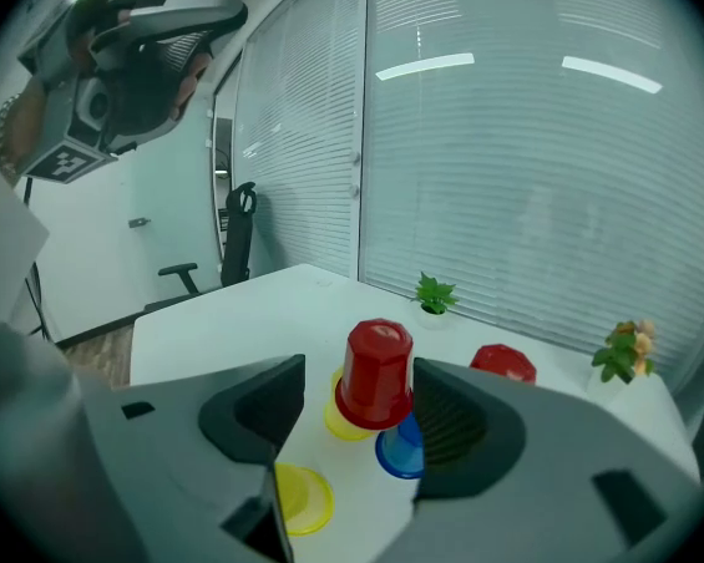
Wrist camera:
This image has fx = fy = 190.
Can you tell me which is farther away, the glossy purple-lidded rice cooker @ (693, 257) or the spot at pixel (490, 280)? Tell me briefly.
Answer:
No glossy purple-lidded rice cooker in view, so I can't say.
